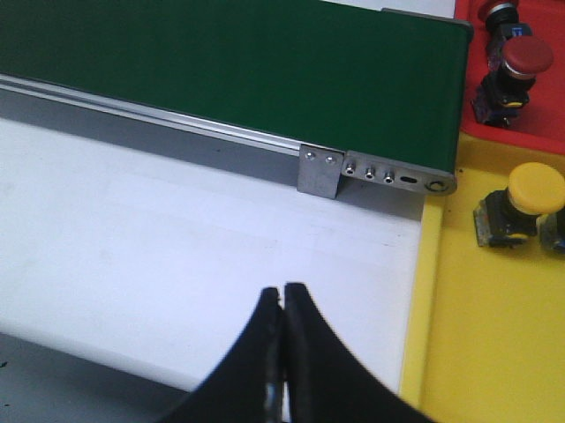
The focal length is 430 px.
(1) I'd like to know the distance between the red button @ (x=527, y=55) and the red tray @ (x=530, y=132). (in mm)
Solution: 84 millimetres
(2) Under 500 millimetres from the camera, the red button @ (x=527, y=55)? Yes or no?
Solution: Yes.
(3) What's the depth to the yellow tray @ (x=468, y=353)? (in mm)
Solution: The yellow tray @ (x=468, y=353) sits about 313 millimetres away.
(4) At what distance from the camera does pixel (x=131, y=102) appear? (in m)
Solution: Pixel (x=131, y=102) sits about 0.337 metres away.
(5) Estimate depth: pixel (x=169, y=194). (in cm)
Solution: Estimated at 37.9 centimetres.
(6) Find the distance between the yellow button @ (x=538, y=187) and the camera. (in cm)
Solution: 28.8 centimetres.
